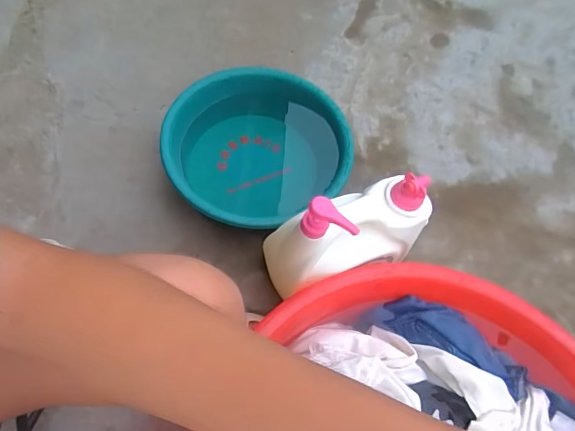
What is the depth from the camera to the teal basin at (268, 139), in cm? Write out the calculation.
Edges: (159, 148), (354, 148)
Physical size across the view ≈ 39.7 cm
Apparent size = 354 - 159 = 195 px
Focal length ≈ 390 px
Distance = focal length × physical size / apparent size = 390 × 39.7 / 195 = 79.4 cm
